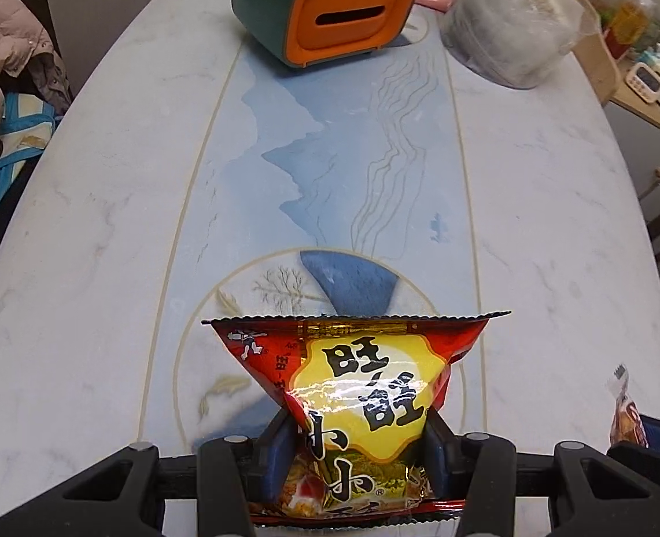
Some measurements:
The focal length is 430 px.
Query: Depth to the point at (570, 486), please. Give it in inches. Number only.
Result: 2.7
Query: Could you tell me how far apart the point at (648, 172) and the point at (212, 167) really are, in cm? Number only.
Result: 91.7
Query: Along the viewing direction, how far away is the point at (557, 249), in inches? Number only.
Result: 18.2
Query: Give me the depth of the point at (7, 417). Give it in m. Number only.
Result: 0.279
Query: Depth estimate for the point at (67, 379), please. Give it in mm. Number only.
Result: 306
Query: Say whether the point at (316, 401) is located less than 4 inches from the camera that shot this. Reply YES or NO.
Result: NO
